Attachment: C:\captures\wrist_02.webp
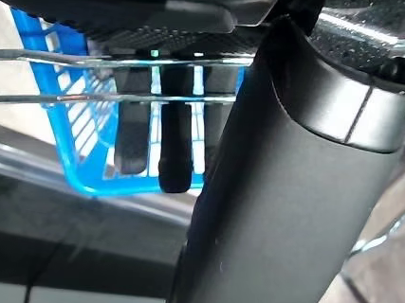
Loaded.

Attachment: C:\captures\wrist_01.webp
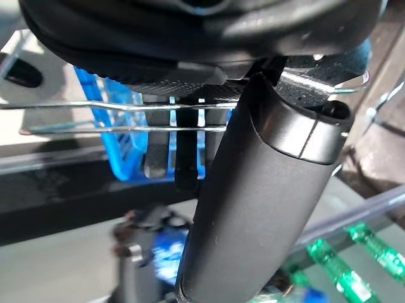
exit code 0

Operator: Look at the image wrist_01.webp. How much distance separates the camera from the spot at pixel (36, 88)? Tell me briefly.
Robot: 58.7 cm, roughly.
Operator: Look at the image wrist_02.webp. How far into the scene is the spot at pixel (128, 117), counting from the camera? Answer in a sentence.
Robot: It's about 17.2 cm away.
